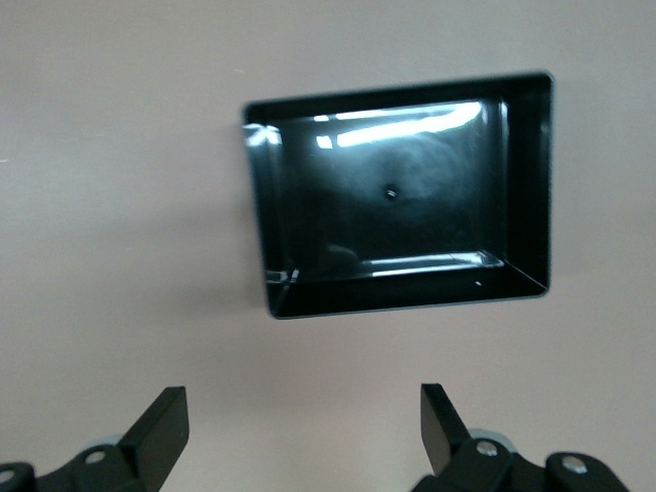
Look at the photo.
The side-to-side move that centers the gripper on the box at pixel [400, 195] is 10.6 cm to the right.
From the hand camera's perspective, the box at pixel [400, 195] is offset from the gripper centerline by 8.6 cm up.
